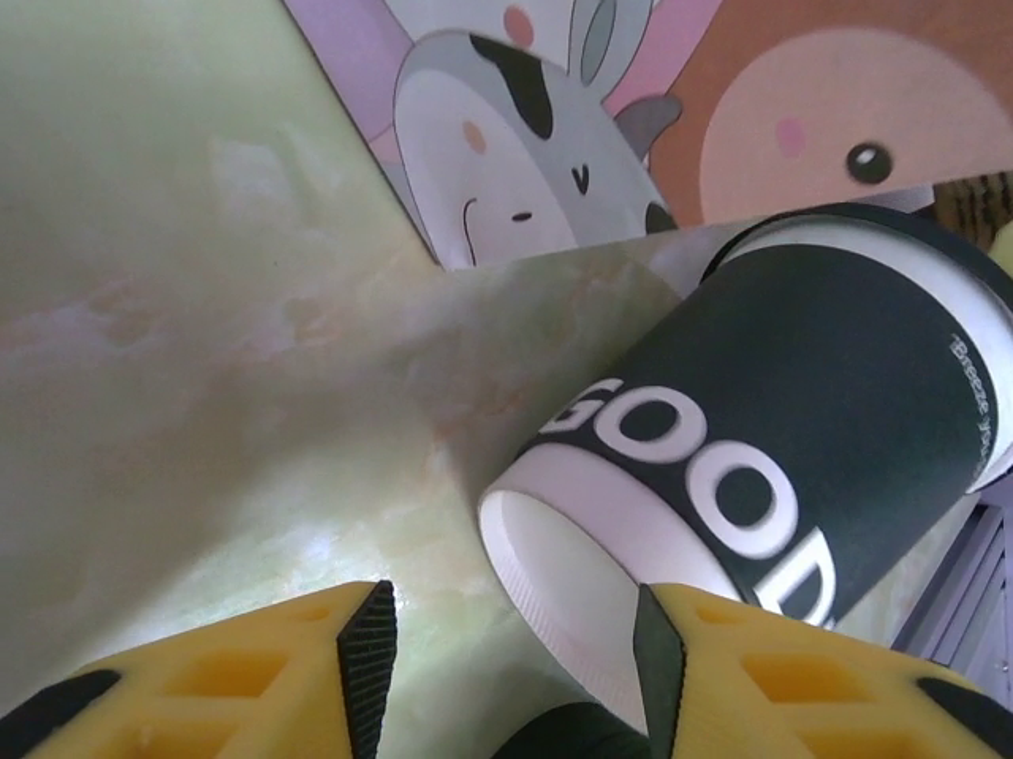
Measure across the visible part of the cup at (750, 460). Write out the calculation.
Actual size ≈ 13.0 cm
Edges: (547, 645), (981, 252)
Size in pixels = √((981 − 547)² + (645 − 252)²) = 585 px
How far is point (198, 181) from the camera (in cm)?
10.3
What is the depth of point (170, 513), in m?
0.101
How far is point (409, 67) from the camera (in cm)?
10.1
